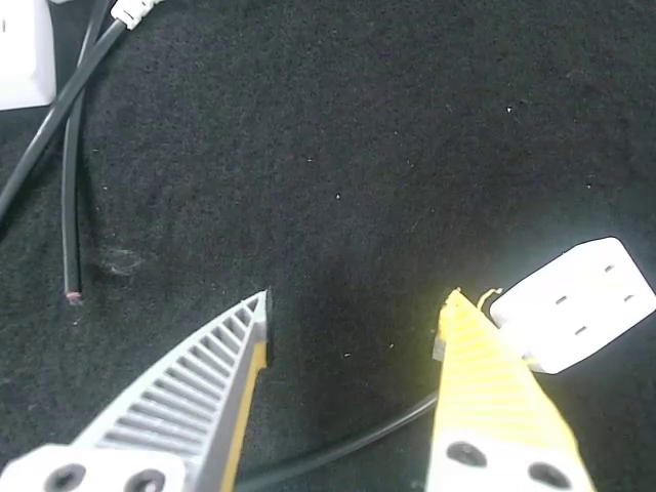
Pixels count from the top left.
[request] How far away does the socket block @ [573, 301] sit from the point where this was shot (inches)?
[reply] 6.2 inches.
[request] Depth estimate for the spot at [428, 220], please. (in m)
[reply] 0.179 metres.
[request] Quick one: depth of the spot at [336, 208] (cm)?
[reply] 17.5 centimetres.
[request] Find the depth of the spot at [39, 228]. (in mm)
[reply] 160 millimetres.
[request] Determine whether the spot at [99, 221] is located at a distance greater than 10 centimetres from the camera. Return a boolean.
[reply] True
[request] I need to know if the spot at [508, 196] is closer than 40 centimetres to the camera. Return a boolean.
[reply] True
